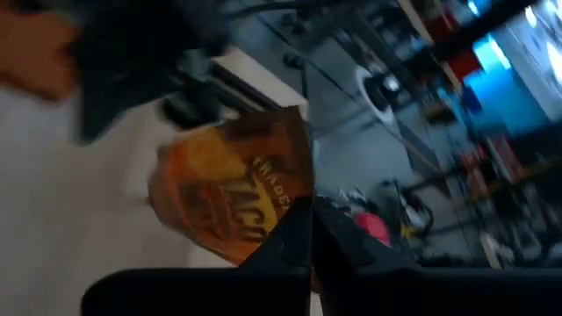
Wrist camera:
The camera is 0.367 m above the table.
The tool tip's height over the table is 0.299 m.
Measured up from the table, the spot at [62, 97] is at 0.000 m.
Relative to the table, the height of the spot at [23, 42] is 0.015 m.
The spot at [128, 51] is 0.188 m above the table.
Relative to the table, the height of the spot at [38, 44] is 0.015 m.
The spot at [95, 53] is 0.174 m above the table.
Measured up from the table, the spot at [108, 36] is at 0.191 m.
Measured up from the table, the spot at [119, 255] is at 0.000 m.
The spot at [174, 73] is 0.187 m above the table.
